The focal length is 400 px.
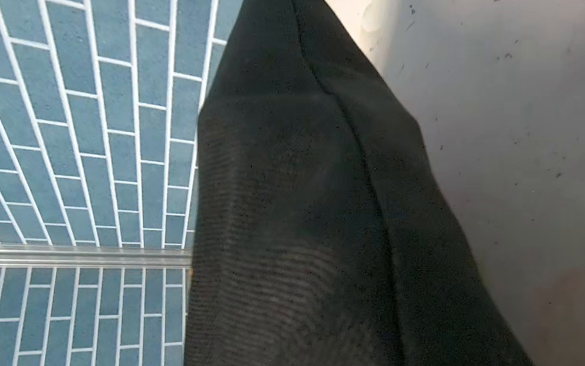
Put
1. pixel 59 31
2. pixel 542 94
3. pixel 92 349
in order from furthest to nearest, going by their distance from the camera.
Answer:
pixel 92 349 → pixel 59 31 → pixel 542 94

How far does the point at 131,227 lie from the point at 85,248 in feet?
0.398

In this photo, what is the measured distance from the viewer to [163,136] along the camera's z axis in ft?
2.174

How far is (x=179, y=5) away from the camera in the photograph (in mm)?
501

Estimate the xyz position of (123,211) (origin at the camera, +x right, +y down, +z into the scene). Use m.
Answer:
(-0.310, 0.056, 0.811)

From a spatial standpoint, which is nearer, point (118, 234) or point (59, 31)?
point (59, 31)

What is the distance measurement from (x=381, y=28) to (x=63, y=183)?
61.9 centimetres

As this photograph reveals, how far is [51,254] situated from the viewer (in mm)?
877

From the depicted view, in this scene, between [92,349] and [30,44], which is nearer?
[30,44]

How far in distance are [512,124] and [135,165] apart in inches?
25.12

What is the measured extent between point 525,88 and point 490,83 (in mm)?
22

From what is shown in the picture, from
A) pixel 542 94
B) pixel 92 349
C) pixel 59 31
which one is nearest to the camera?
pixel 542 94

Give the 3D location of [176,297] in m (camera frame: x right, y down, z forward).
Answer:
(-0.254, 0.243, 0.916)

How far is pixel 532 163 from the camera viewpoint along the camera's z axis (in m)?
0.156

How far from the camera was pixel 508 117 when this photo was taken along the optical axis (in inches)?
6.80

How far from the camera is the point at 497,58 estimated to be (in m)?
0.184

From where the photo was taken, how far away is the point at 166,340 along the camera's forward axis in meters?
0.859

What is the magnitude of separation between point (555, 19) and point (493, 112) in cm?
4.1

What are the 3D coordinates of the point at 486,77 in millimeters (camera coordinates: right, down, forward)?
(93, -47, 189)

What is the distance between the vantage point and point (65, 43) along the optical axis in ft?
1.740

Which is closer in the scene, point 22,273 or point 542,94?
point 542,94

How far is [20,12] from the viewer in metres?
0.501

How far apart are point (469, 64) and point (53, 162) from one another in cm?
65.7
